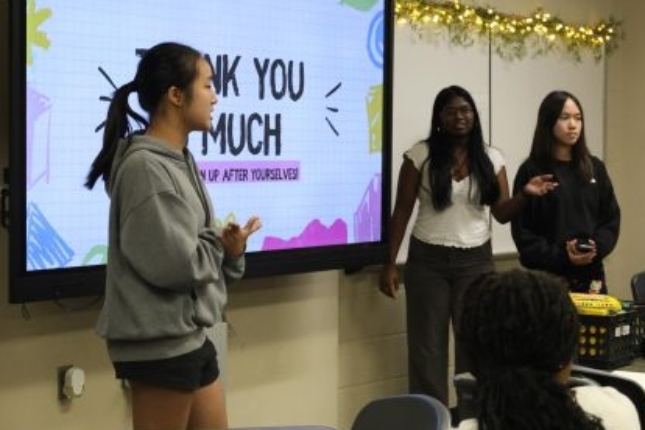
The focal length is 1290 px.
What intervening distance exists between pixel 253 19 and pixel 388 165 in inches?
37.7

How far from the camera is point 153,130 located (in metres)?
3.26

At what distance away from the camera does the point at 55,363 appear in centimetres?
436

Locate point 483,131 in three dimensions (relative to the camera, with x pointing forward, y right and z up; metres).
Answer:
(6.57, 0.83, 0.43)

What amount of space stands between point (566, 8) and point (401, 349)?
2.36 meters

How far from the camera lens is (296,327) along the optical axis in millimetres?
5364

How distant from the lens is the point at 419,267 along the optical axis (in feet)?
18.5

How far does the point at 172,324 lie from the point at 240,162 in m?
1.72

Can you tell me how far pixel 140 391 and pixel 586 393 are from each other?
1.54m

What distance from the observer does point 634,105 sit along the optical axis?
7.77 meters

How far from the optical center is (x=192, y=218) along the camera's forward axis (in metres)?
3.14

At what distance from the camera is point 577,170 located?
547cm

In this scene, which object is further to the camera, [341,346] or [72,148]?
[341,346]

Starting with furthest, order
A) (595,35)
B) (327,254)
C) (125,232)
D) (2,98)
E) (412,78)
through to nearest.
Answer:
1. (595,35)
2. (412,78)
3. (327,254)
4. (2,98)
5. (125,232)

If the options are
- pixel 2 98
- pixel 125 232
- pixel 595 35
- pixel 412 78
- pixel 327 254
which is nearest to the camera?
pixel 125 232

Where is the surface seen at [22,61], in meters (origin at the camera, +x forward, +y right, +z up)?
(3.94, -0.91, 0.47)

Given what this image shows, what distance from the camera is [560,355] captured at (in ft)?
5.82

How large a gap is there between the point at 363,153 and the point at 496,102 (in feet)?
5.16

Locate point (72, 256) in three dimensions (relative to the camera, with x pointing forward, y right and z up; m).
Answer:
(4.18, -0.80, -0.13)

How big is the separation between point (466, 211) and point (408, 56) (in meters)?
0.92

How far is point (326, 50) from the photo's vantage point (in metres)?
5.13

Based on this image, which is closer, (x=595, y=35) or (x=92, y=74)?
(x=92, y=74)

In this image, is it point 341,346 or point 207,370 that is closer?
point 207,370
